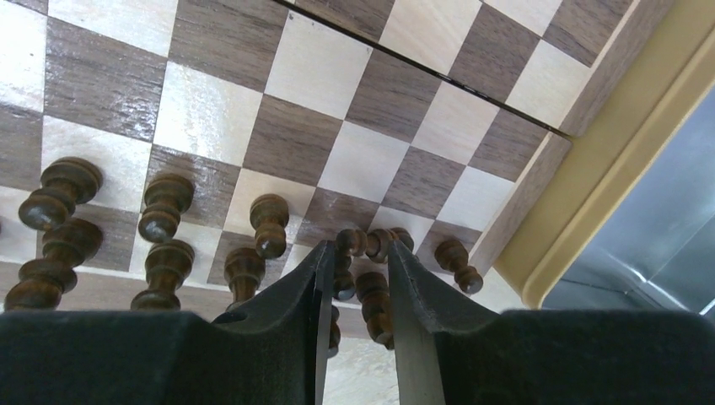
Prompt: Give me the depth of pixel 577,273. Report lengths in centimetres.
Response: 26.7 cm

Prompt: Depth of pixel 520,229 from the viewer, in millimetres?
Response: 196 mm

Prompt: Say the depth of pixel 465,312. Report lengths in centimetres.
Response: 7.4 cm

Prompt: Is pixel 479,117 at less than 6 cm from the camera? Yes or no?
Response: no

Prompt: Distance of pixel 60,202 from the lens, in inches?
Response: 4.3 in

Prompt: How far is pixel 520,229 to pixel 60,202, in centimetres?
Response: 19.6 cm

